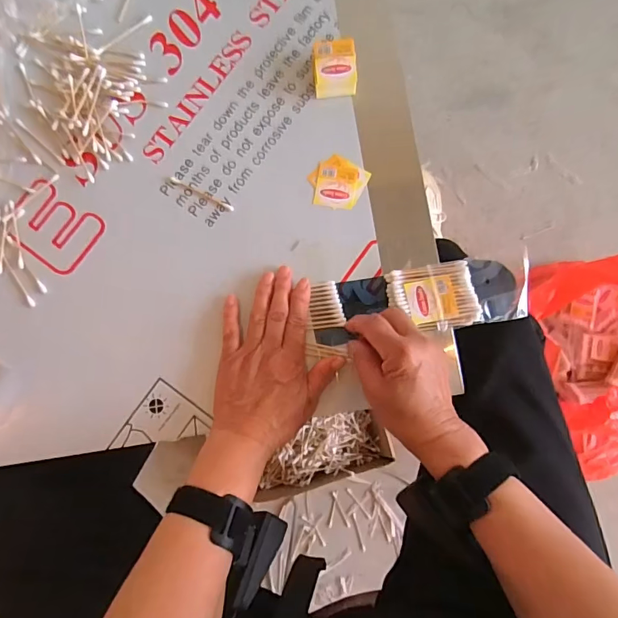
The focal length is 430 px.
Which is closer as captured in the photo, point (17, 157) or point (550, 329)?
point (17, 157)

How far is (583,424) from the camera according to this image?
0.62 metres

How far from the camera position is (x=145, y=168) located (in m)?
0.44

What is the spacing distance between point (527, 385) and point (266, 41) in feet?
1.42

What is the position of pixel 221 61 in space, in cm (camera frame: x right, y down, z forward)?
(-9.2, -25.9, 45.1)

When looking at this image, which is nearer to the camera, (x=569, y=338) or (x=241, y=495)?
(x=241, y=495)

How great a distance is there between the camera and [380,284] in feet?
1.39

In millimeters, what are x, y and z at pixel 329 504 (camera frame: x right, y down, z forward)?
(39, 373, 829)

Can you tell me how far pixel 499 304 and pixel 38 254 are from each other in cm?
45.2

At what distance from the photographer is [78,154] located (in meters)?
0.44

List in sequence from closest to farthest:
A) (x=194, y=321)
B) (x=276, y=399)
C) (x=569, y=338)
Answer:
(x=276, y=399)
(x=194, y=321)
(x=569, y=338)

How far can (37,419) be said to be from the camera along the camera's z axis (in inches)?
16.59

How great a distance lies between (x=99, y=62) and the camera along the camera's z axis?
44.6cm

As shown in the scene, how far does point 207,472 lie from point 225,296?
167mm

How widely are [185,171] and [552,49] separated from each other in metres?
0.89

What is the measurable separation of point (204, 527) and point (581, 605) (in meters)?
0.24

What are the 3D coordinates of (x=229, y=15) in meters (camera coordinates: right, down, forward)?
(-0.084, -0.310, 0.457)

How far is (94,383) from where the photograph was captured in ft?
1.39

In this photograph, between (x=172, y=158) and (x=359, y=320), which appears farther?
(x=172, y=158)

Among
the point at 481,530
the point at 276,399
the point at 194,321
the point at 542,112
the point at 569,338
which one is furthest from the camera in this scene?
the point at 542,112

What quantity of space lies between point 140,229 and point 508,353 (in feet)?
1.24

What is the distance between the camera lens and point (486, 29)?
3.056 feet

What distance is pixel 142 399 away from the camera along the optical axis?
1.371 ft
